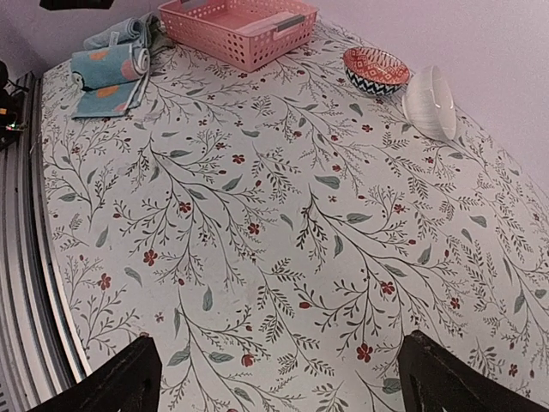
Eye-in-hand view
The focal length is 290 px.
the pale teal towel at [116, 33] distance from viewpoint (cm): 46.9
distant one of the point at [485, 117], the point at [433, 317]: point at [485, 117]
depth at the point at [358, 130] (cm): 41.8
the point at [329, 30] observed depth (cm): 60.5
the point at [456, 319] vs the point at [123, 368] farther: point at [456, 319]
sensor-to-point at [435, 184] distance (cm): 37.1
true distance the point at [329, 30] to the pale teal towel at [116, 33] (cm): 48.0
